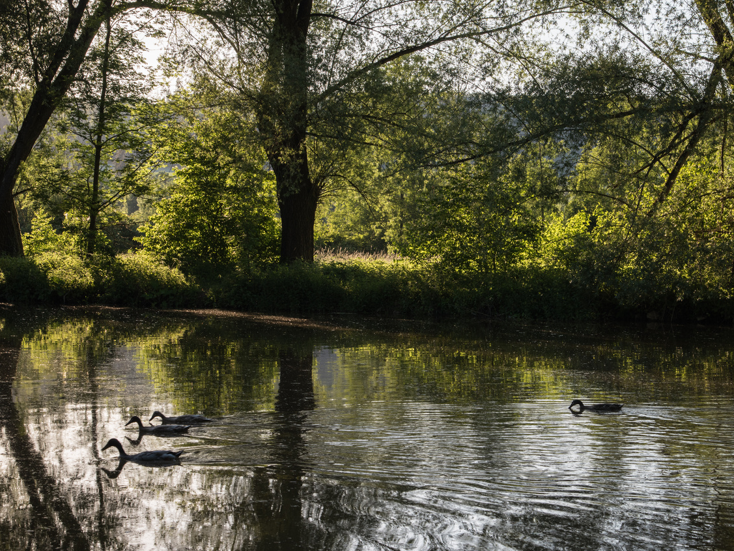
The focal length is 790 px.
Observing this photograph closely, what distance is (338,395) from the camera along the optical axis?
30.7 ft

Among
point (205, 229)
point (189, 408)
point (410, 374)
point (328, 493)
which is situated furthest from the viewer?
point (205, 229)

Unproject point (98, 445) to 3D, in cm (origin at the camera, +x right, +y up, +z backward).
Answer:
(-234, -148, -688)

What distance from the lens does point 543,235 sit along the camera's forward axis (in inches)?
887

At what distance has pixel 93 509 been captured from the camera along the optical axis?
5.22 metres

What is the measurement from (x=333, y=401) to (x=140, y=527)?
4172 millimetres

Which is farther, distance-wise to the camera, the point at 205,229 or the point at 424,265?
the point at 205,229

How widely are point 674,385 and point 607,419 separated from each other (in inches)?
112

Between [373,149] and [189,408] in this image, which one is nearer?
[189,408]

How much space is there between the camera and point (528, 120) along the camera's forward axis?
58.3ft

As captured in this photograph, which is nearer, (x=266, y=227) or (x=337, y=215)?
(x=266, y=227)

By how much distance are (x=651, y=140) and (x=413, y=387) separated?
10.5 m

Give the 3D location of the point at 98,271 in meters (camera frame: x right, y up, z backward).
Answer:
(-8.30, 0.12, -24.49)

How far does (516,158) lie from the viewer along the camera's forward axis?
1872cm

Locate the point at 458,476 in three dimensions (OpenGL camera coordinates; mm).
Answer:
(690, -1517, -5956)

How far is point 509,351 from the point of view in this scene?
46.9ft

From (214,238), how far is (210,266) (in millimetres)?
1511

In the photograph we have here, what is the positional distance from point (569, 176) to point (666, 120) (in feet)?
8.00

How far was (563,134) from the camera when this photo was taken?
57.7ft

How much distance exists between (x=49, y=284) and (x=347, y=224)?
104ft

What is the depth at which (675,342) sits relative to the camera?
16.0 meters

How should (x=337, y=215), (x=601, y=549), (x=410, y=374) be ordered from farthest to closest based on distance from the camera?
1. (x=337, y=215)
2. (x=410, y=374)
3. (x=601, y=549)

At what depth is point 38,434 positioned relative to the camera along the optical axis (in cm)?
719
